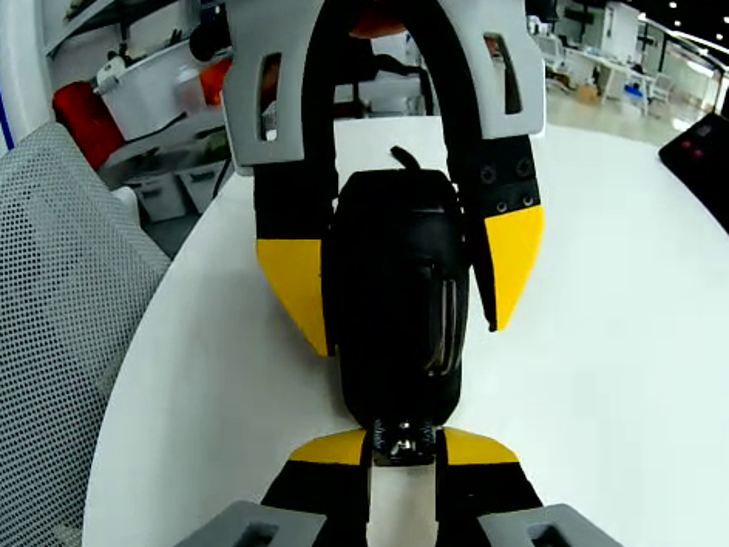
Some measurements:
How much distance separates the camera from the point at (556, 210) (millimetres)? 227 millimetres
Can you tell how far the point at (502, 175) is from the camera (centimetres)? 9.0 centimetres
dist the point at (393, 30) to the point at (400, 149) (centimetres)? 24.6 centimetres
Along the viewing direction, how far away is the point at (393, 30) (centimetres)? 9.9 centimetres
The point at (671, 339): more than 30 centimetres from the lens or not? no
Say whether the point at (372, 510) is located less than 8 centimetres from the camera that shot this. no
